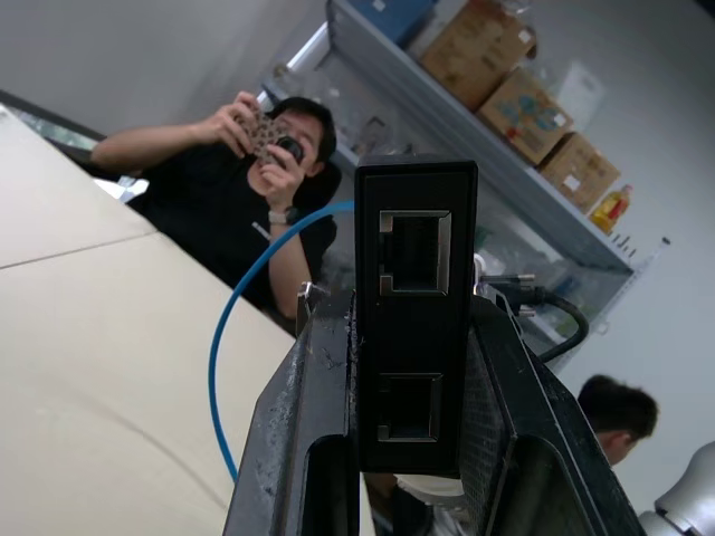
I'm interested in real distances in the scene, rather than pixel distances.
- the spot at pixel (408, 237) to the spot at pixel (337, 338) straight line: 2.1 cm
- distance camera to the spot at pixel (337, 338): 7.4 cm
- viewer distance to the spot at pixel (222, 189): 94.4 cm
- distance the spot at pixel (366, 302) to the spot at pixel (222, 189): 93.1 cm
- the spot at pixel (408, 237) distance to camera: 7.7 cm
